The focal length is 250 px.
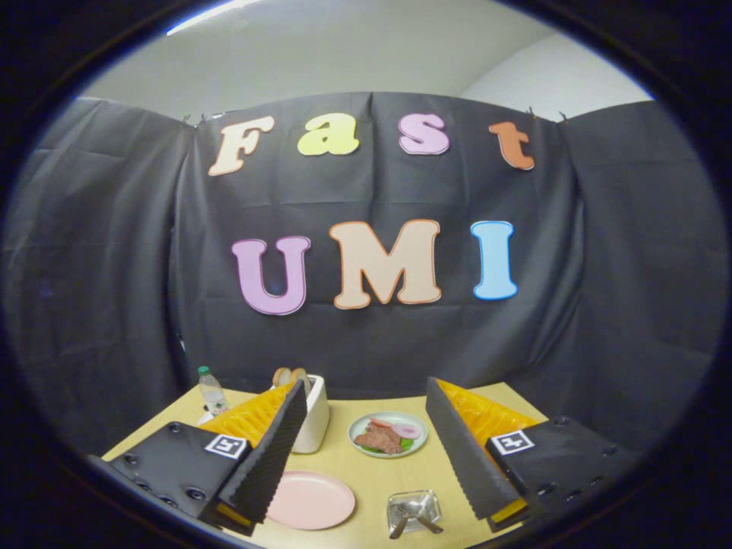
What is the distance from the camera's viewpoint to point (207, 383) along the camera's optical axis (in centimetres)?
47.0

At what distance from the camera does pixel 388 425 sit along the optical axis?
542 mm

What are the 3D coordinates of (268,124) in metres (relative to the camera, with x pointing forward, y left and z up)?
(0.801, 0.409, 0.723)

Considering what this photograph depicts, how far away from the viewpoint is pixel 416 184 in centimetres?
78.1

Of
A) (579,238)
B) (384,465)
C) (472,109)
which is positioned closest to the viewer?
(384,465)

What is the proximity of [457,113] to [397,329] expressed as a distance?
3.317ft

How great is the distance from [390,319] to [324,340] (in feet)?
0.78

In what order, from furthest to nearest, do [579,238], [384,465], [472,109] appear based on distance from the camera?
[472,109]
[579,238]
[384,465]

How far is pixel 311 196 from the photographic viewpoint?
79.7 centimetres

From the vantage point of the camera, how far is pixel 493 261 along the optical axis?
0.77 metres

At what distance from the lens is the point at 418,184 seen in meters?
0.78

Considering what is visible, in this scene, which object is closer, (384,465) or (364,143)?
(384,465)

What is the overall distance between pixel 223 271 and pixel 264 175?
16.83 inches

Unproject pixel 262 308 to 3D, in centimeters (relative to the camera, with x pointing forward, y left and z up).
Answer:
(81.5, 36.2, -13.3)

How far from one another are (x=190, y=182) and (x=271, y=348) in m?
0.86

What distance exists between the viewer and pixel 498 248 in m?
0.76

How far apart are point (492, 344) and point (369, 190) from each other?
735mm

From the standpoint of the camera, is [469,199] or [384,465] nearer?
[384,465]

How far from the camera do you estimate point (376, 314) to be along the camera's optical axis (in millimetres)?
800

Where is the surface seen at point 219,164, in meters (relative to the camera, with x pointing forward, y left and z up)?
(0.810, 0.605, 0.532)

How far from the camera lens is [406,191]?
783 millimetres

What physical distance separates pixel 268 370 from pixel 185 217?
77.1 cm
